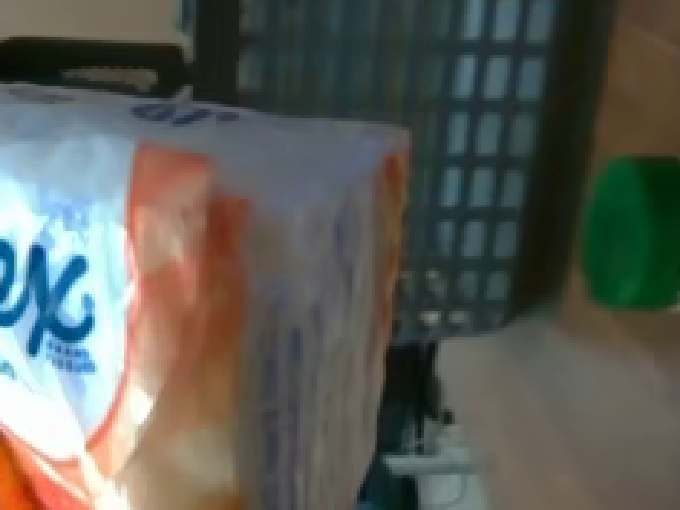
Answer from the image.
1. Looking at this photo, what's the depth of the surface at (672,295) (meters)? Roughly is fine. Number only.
0.40
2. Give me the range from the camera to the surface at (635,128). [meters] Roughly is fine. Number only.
0.60
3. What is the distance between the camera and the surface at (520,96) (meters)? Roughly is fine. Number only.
0.64
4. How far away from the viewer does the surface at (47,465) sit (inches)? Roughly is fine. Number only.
3
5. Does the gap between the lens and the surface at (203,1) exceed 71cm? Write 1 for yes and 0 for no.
0
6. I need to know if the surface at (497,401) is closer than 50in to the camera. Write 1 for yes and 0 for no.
1
